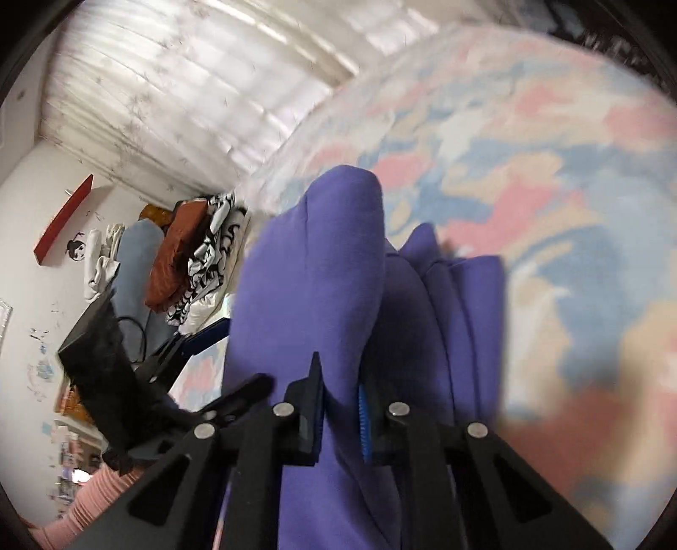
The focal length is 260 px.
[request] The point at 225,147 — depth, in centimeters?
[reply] 123.9
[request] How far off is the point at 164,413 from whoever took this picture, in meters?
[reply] 0.134
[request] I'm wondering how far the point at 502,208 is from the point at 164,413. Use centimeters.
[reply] 31.7
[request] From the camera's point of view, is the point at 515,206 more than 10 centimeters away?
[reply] Yes.
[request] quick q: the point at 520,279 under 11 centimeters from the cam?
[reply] No.
